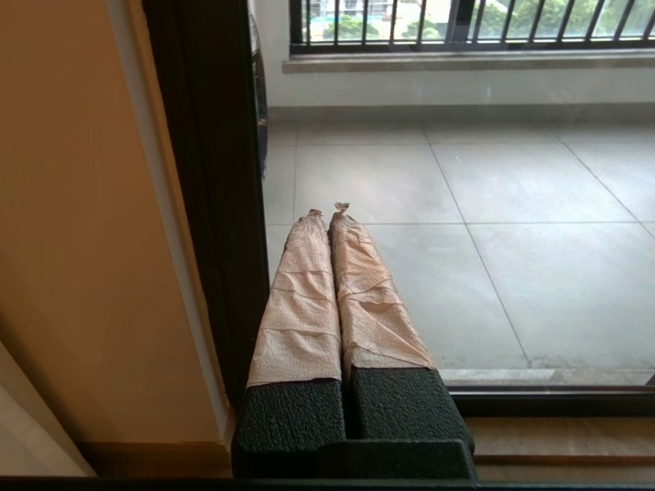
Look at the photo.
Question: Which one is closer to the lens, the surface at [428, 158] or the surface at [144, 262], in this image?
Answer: The surface at [144, 262].

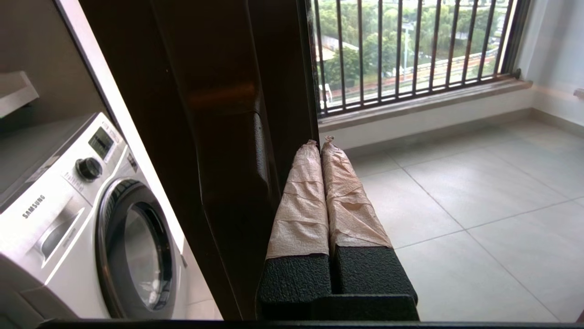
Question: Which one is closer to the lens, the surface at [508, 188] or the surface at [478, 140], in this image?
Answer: The surface at [508, 188].

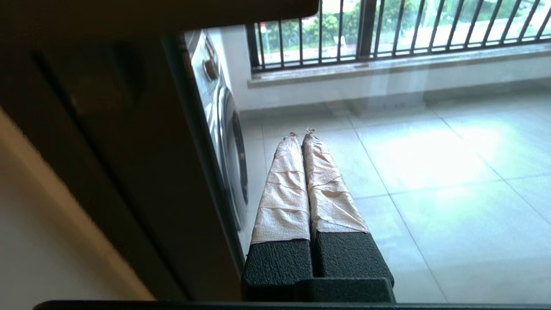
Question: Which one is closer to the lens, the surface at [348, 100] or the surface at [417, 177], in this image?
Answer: The surface at [417, 177].

